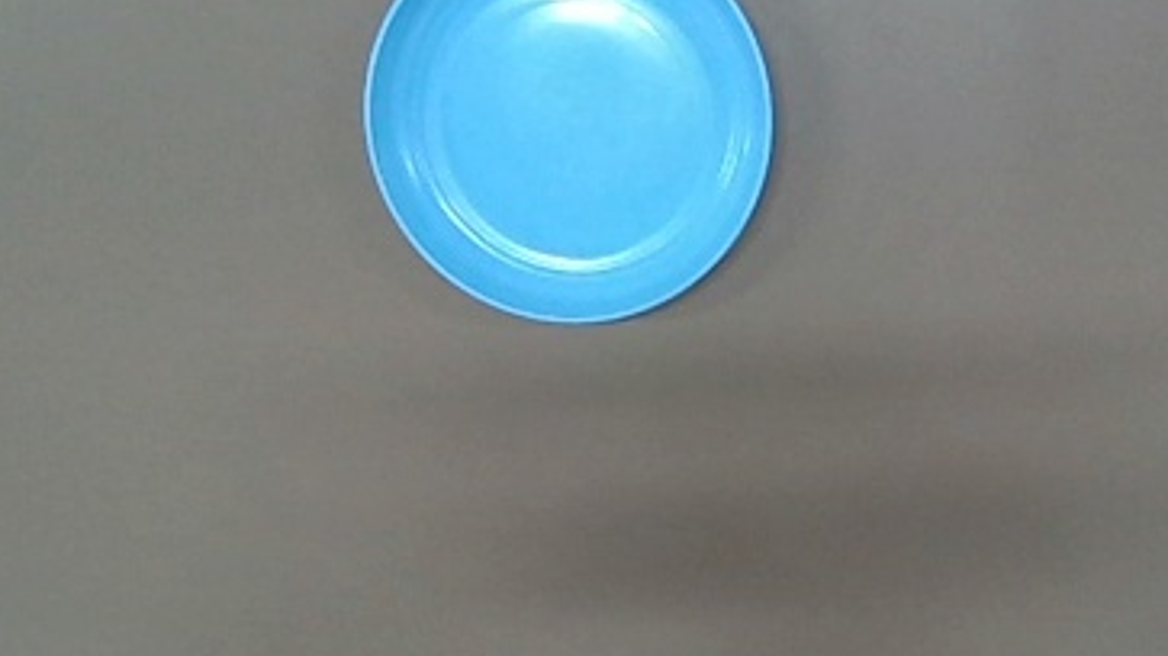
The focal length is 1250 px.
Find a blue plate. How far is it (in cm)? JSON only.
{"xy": [571, 104], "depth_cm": 61.4}
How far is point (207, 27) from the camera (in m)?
0.622
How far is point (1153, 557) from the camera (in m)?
0.654
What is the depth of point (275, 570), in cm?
68.5
